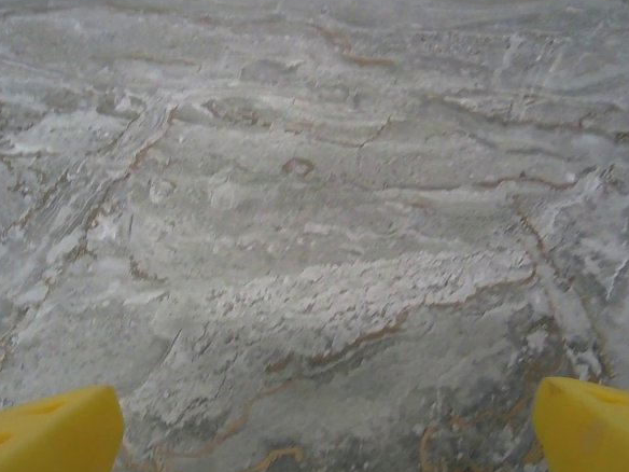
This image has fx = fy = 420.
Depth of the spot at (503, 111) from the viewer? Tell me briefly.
The spot at (503, 111) is at a depth of 21.5 centimetres.
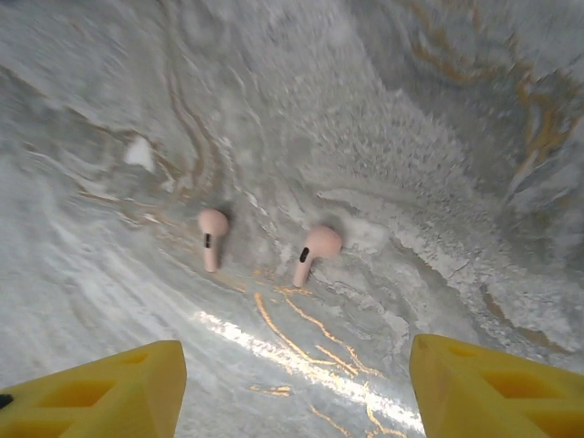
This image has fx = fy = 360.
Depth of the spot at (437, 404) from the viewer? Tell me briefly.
The spot at (437, 404) is at a depth of 7.8 centimetres.
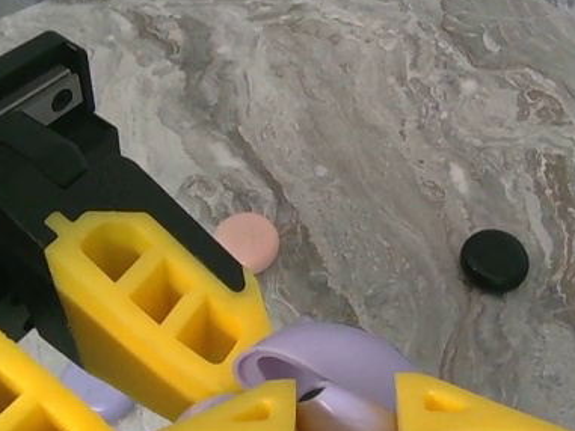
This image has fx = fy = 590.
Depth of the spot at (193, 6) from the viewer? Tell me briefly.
The spot at (193, 6) is at a depth of 61.7 centimetres.
